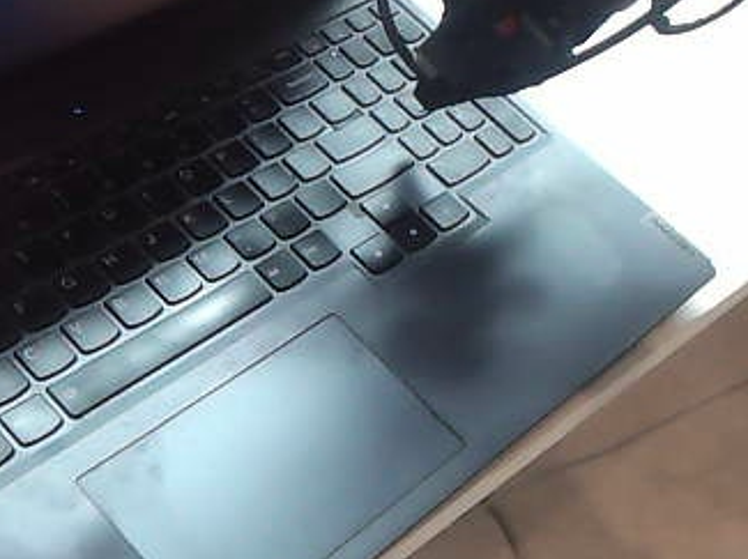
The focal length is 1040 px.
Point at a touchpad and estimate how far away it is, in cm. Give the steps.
Location: (235, 495)
Endpoints: (215, 394), (337, 547)
Span in the image = √((337 − 215)² + (547 − 394)²) = 196 px
Actual span ≈ 7.3 cm
Distance from the camera = focal length × actual span ÷ span in the image = 1040 × 7.3 ÷ 196 = 38.7 cm
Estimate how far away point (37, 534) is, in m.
0.340
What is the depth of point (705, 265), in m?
0.470
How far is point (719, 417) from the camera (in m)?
1.476
